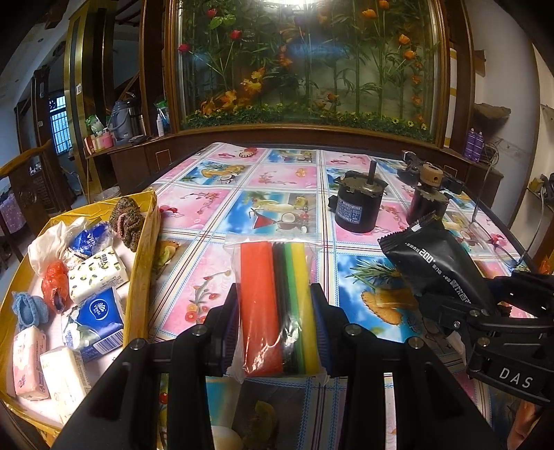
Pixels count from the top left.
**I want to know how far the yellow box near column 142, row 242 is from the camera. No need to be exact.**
19 centimeters.

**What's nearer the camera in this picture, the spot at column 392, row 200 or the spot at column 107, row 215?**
The spot at column 107, row 215.

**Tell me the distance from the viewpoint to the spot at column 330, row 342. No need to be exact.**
7 centimeters.

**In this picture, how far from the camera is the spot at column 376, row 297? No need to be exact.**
18 centimeters.

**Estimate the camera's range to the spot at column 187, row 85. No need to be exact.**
114 centimeters.

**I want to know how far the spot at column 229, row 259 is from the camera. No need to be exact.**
23 centimeters.

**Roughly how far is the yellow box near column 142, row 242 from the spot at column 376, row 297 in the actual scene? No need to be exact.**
24 centimeters.

